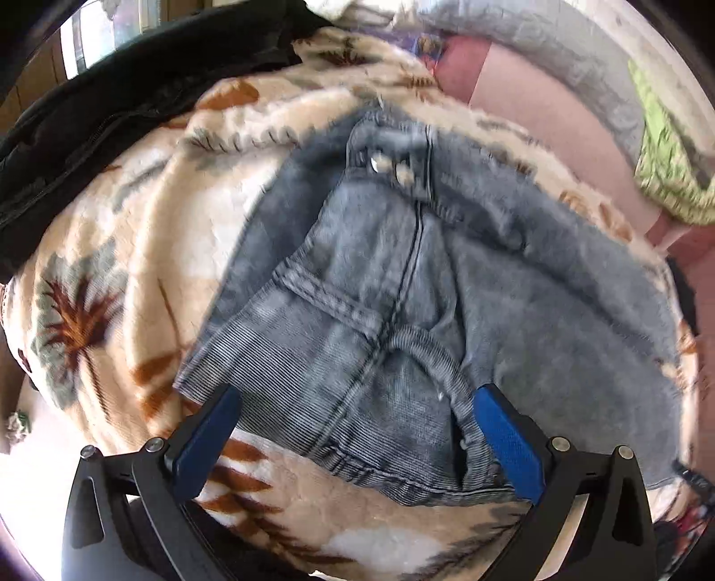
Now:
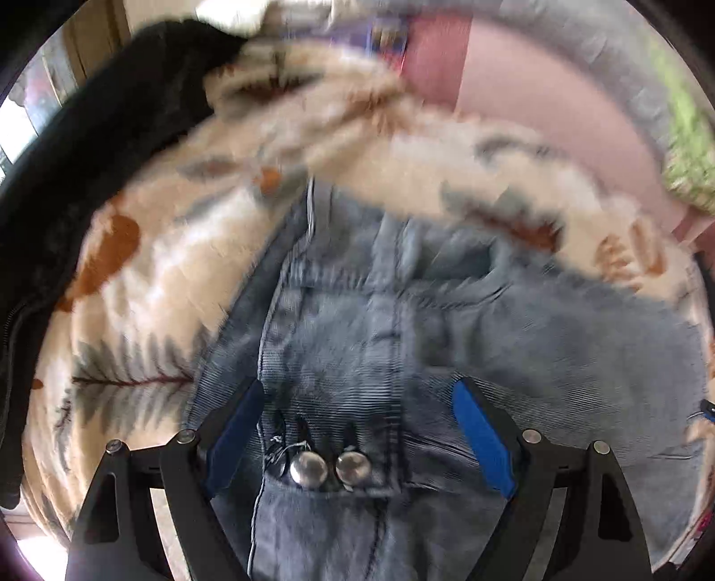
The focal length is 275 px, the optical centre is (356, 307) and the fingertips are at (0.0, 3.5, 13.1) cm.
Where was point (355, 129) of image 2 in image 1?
[402, 90]
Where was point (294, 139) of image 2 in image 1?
[363, 83]
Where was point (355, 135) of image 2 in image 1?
[403, 92]
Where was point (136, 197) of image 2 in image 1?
[255, 80]
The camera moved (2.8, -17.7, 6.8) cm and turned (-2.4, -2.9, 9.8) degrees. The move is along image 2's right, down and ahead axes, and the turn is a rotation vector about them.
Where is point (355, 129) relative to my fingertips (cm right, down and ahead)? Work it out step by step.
Same point in image 1: (402, 90)
Lens distortion: too large to triangulate
Depth by eye ~ 23.5 cm
Right of the camera ~ 0.0 cm
Down from the camera ~ -17.9 cm
Offset = (right, down, depth) - fingertips = (0.0, -17.9, 23.5) - (0.0, 3.5, 13.1) = (0.0, -21.4, 10.4) cm
Would the fingertips close on that exact spot? no
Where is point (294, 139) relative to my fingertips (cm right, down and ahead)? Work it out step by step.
Same point in image 1: (363, 83)
Lens distortion: too large to triangulate
Depth by eye ~ 21.6 cm
Right of the camera ~ -5.8 cm
Down from the camera ~ -15.6 cm
Offset = (right, down, depth) - fingertips = (-5.8, -15.6, 21.6) - (0.0, 3.5, 13.1) = (-5.8, -19.1, 8.5) cm
Would the fingertips close on that exact spot? no
